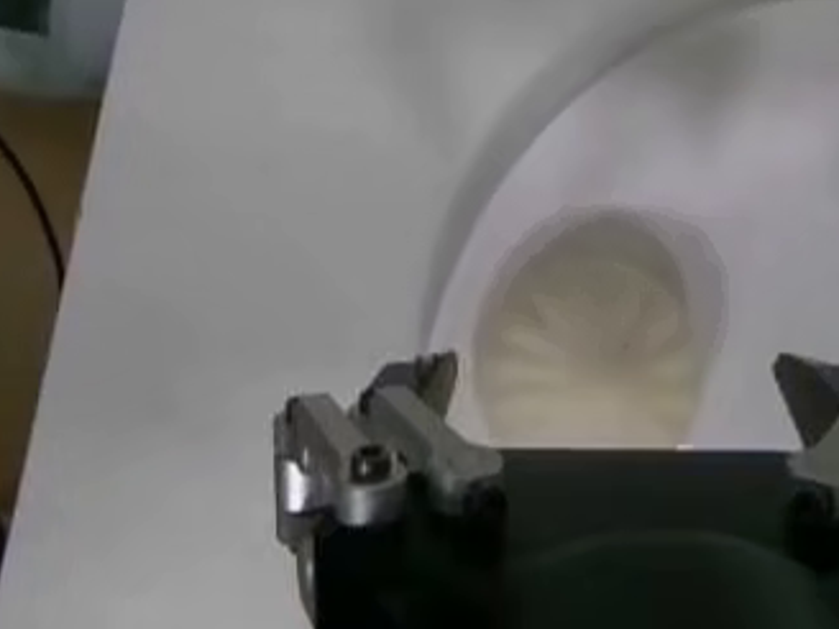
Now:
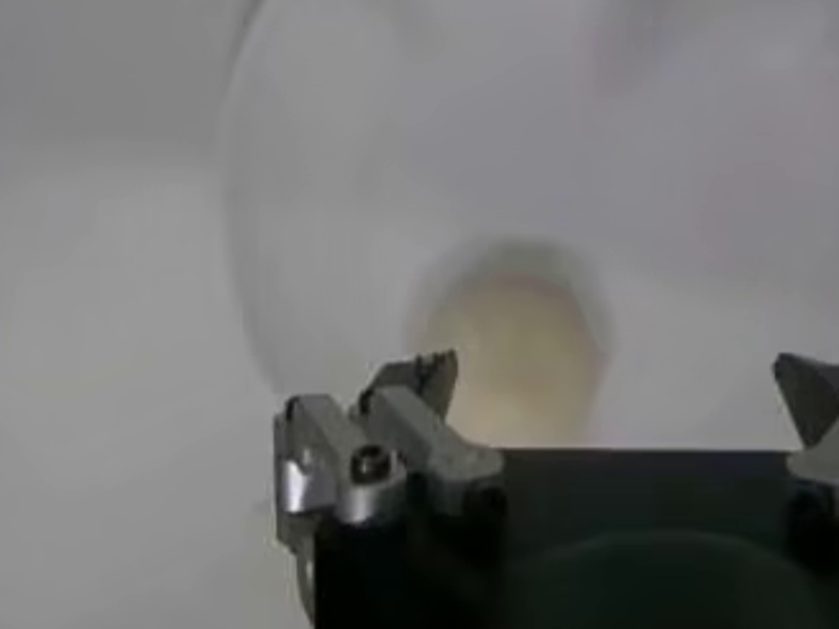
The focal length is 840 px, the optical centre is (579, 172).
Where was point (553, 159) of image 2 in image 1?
[813, 347]
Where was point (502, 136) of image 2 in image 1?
[751, 324]
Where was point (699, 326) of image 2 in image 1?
out of view
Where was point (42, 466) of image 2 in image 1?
out of view
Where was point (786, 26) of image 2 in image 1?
out of view
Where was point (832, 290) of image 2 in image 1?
out of view
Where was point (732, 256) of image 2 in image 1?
out of view
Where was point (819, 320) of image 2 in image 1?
out of view
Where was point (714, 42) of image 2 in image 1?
out of view
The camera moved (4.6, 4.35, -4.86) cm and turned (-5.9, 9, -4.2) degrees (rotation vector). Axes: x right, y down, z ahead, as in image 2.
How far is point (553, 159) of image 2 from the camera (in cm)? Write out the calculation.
In image 1: (813, 347)
Lens distortion: small
Corrected for the turn = (813, 347) rotated by (5.9, -9, 4.2) degrees = (663, 266)
Shift in x = 663 - 553 = 110 px
Pixels from centre = 663 - 579 = 84 px
Depth = (focal length * move right - pixels from centre * move ahead) / shift = (840 * 4.6 - 84 * (-4.86)) / 110 = (3864 - (-408.24)) / 110 = 4272.24 / 110 = 38.8 cm
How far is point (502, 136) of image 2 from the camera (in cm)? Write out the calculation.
In image 1: (751, 324)
Lens distortion: small
Corrected for the turn = (751, 324) rotated by (5.9, -9, 4.2) degrees = (607, 241)
Shift in x = 607 - 502 = 105 px
Pixels from centre = 607 - 579 = 28 px
Depth = (focal length * move right - pixels from centre * move ahead) / shift = (840 * 4.6 - 28 * (-4.86)) / 105 = (3864 - (-136.08)) / 105 = 4000.08 / 105 = 38.1 cm
